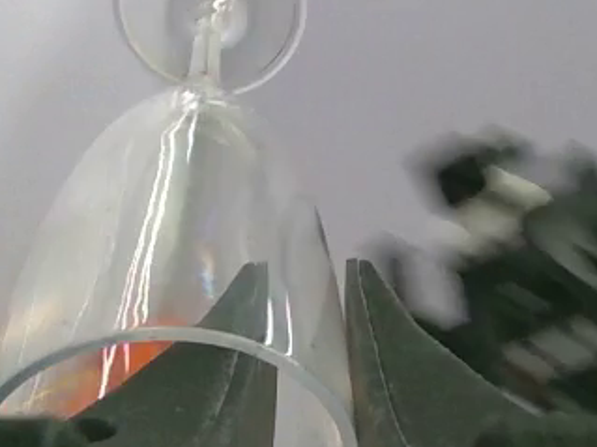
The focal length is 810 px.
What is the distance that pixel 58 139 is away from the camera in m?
0.933

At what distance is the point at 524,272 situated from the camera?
0.420m

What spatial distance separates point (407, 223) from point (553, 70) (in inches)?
9.76

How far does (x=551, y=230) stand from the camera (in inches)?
16.28

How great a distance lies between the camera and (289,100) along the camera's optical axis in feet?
3.373

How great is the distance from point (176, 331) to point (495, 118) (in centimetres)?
83.3

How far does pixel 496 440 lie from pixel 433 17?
3.031 feet

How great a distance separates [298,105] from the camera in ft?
3.355

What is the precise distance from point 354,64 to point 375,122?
0.250 feet

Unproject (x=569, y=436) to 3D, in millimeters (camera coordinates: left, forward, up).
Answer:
(-11, 34, -9)

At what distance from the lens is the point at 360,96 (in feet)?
3.207

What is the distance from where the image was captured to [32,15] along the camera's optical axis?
2.750 feet

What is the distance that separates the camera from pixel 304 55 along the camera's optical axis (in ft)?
3.307

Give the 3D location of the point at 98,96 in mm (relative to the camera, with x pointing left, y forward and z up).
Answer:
(237, 954, 152)

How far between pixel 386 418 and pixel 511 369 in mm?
370

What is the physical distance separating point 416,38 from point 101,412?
89.4 cm

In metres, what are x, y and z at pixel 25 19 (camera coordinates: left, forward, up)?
(0.284, 0.832, 0.213)

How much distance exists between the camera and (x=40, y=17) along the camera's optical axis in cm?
84.6
